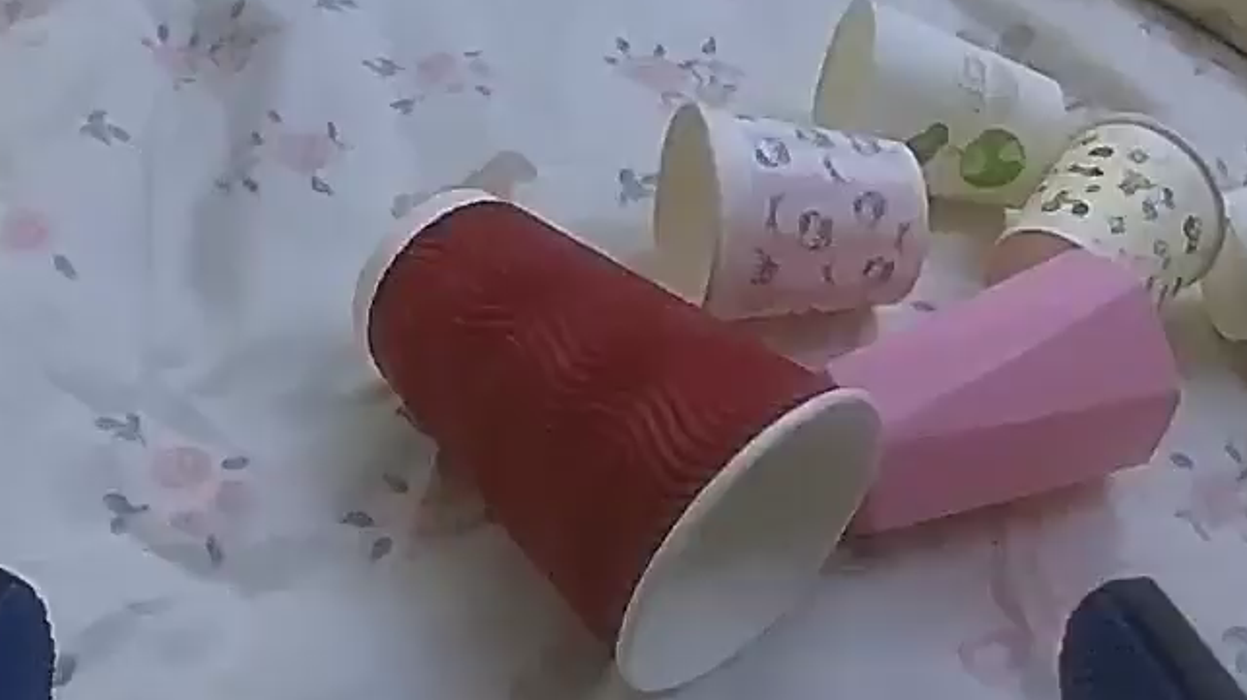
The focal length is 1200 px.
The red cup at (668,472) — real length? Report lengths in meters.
0.14
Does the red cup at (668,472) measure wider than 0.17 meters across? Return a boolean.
False
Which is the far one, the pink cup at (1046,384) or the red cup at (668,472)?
pink cup
